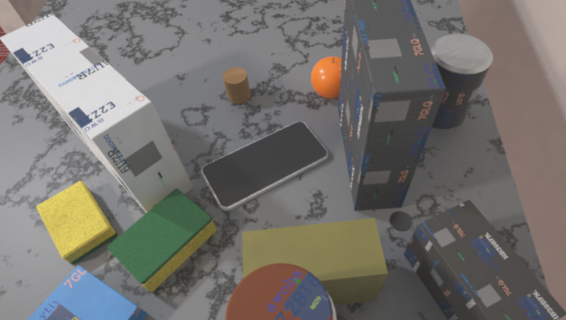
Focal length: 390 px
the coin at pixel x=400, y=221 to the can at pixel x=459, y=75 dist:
187 millimetres
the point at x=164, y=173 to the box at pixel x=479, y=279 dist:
346 millimetres
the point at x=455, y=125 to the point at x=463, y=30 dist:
233 millimetres
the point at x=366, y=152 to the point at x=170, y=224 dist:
234 millimetres
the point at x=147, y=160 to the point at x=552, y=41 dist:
888 millimetres
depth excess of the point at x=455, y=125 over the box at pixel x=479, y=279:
192 millimetres
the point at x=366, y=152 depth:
376 millimetres
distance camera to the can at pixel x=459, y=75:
456 millimetres
